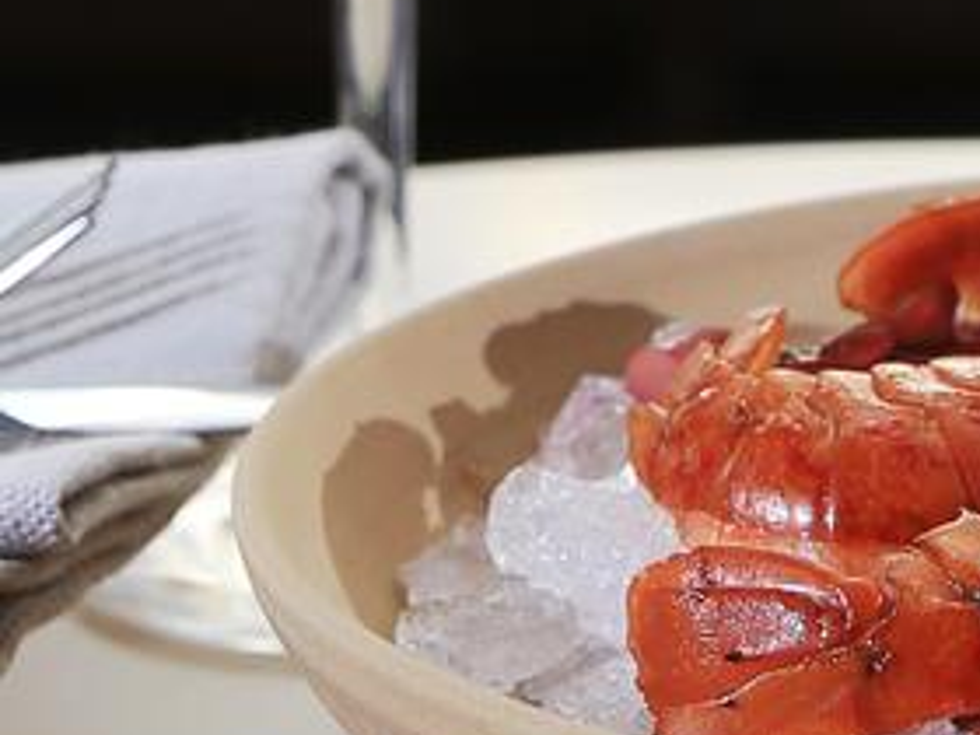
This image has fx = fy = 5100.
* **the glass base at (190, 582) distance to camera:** 0.814 metres
